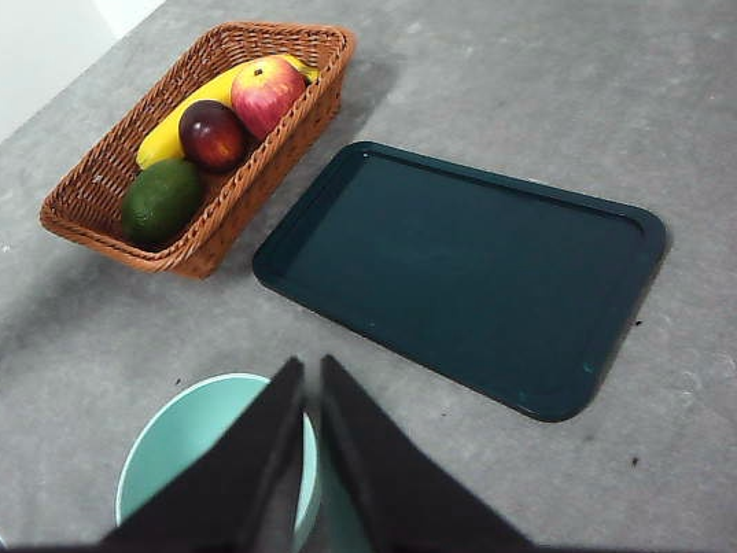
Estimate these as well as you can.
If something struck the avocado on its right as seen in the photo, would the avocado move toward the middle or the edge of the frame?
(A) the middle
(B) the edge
B
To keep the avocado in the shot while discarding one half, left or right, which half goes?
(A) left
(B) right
B
